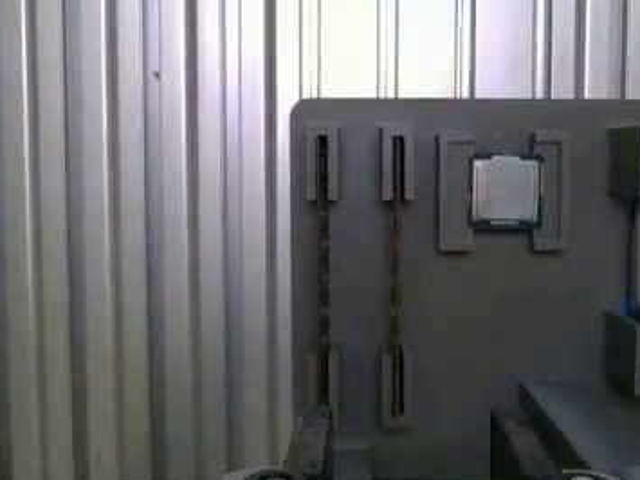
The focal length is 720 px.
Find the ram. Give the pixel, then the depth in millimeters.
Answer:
(397,298), 355 millimeters

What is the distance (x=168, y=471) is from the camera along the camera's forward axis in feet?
1.244

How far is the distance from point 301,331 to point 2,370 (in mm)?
156

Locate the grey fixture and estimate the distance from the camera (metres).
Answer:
(505, 329), 0.359 metres

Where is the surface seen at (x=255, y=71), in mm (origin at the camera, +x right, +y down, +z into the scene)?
(-32, -84, 356)

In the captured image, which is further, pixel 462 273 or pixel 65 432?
pixel 65 432

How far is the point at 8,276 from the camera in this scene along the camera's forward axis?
1.217 ft

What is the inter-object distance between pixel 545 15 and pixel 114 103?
22.1 centimetres

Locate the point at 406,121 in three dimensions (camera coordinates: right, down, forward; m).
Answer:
(0.043, -0.058, 0.348)

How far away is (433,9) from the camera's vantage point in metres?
0.350

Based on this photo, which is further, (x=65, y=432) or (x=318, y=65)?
(x=65, y=432)

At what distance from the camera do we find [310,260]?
359mm

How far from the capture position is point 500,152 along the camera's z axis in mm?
345

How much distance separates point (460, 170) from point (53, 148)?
20.3 centimetres

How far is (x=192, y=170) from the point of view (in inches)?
14.26

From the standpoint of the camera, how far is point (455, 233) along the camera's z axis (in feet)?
1.135

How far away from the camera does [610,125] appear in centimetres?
34.5

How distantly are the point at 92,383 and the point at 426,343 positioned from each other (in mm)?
172
